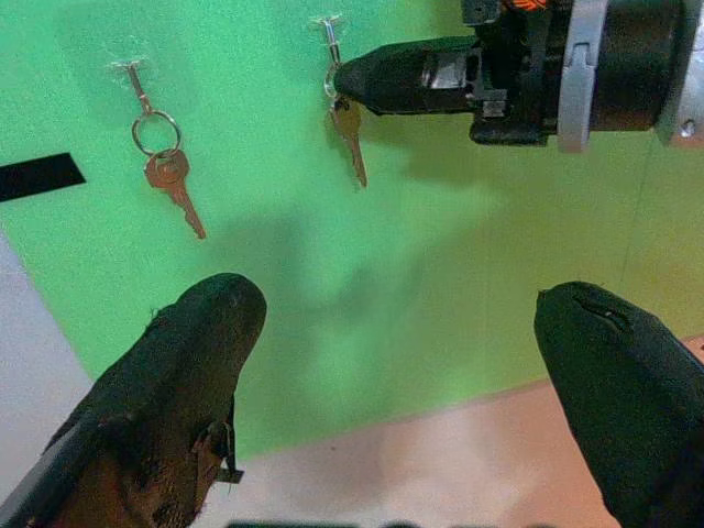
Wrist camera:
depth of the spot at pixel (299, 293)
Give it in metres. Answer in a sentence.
The depth is 0.289 metres.

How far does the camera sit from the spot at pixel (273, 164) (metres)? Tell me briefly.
Roughly 0.243 metres from the viewpoint.

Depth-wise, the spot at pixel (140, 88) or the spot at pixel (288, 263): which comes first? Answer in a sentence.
The spot at pixel (140, 88) is in front.

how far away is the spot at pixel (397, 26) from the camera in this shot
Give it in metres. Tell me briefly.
0.224 metres.

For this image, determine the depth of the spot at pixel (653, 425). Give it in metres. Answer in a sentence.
It's about 0.064 metres away.

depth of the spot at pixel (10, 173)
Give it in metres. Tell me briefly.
Close to 0.214 metres.

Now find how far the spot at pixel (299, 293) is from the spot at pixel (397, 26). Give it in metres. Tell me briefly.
Best guess: 0.163 metres.

